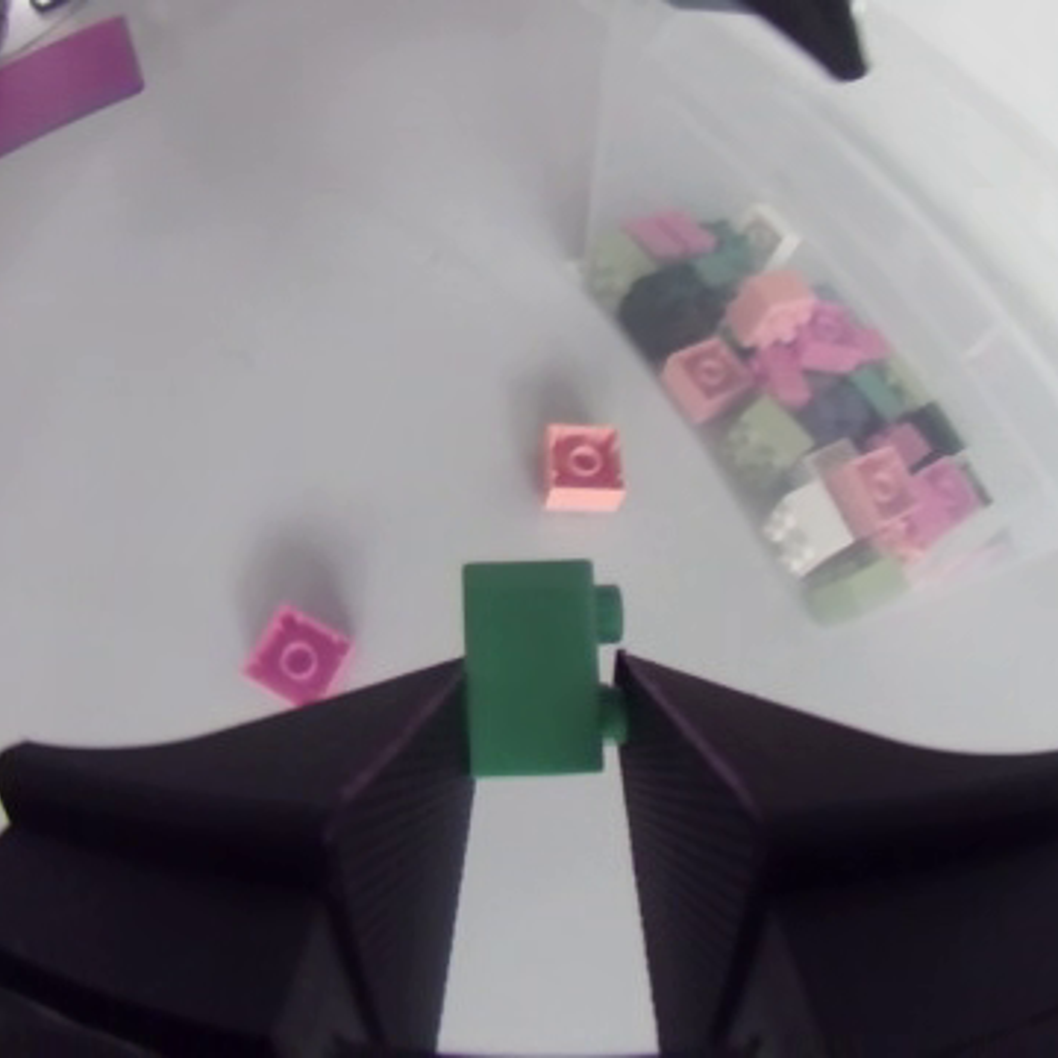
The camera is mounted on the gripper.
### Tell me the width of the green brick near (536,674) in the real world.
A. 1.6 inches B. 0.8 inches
B

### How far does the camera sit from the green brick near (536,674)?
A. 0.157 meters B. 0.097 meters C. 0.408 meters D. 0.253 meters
B

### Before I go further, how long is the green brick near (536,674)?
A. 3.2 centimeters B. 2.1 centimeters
A

